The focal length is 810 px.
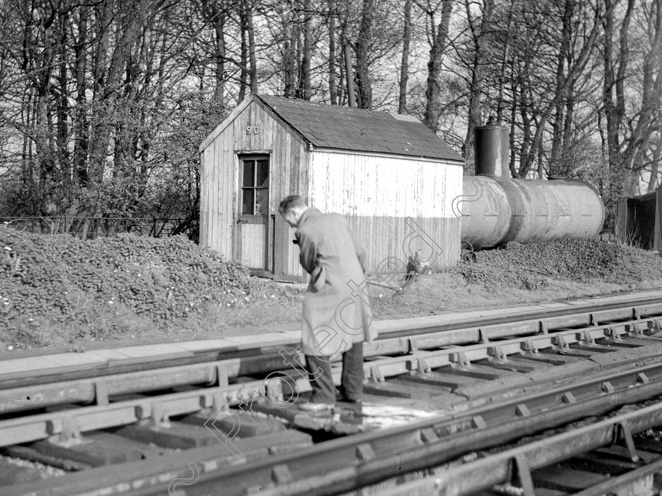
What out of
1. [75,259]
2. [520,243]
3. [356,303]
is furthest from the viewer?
[520,243]

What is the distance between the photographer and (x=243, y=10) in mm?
30120

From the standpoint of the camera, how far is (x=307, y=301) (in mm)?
6826

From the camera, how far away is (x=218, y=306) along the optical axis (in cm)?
1325

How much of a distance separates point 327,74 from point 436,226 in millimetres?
18437

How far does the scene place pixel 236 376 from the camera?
8.48m

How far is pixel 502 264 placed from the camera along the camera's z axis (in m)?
21.4

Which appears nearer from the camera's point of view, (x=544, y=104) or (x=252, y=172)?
(x=252, y=172)

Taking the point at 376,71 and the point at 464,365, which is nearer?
the point at 464,365

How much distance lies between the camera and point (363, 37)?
34.3 m

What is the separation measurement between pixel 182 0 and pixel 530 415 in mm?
23573

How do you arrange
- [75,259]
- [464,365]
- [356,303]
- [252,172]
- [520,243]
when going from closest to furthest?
[356,303] → [464,365] → [75,259] → [252,172] → [520,243]

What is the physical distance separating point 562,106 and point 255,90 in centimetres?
1605

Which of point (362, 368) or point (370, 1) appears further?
point (370, 1)

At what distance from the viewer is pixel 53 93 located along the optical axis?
81.0ft

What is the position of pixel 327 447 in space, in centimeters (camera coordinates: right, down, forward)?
(-3, 137, 555)

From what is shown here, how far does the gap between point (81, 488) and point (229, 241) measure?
46.5 feet

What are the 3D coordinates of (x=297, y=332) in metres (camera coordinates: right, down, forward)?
(-0.52, 1.28, 12.30)

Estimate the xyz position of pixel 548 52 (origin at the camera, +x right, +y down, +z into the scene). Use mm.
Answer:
(9935, -8912, 37181)

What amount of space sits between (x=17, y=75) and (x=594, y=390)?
2078 centimetres

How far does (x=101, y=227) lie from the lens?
2413 cm

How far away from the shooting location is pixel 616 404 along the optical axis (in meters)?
7.68

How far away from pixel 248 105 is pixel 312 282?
495 inches
